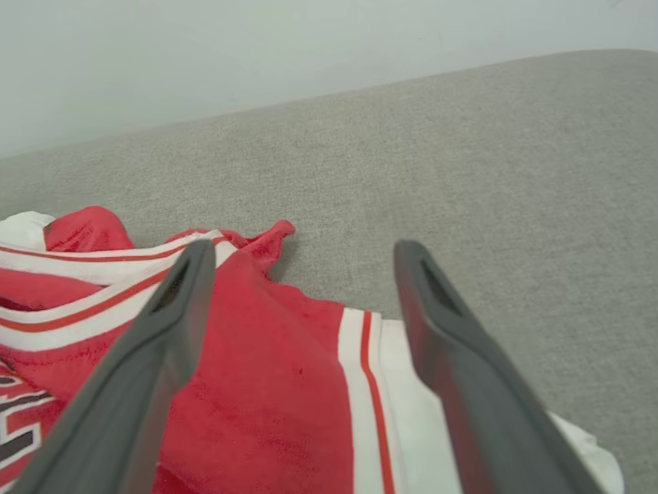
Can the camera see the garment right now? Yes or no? Yes.
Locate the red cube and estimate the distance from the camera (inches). Can't see any red cube.
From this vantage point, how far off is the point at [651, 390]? ~7.4 inches.
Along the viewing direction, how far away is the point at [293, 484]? ~5.5 inches.
